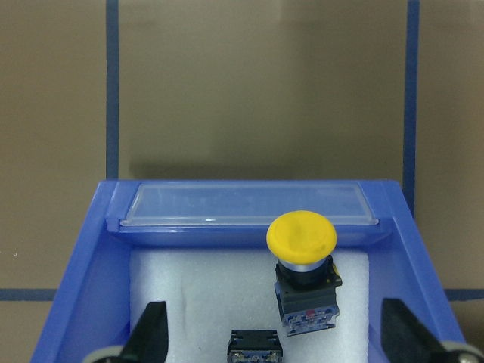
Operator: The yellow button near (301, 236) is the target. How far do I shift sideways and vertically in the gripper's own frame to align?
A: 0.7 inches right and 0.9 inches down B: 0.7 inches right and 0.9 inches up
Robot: B: 0.7 inches right and 0.9 inches up
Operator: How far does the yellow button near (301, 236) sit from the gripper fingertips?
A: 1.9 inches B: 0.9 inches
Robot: A: 1.9 inches
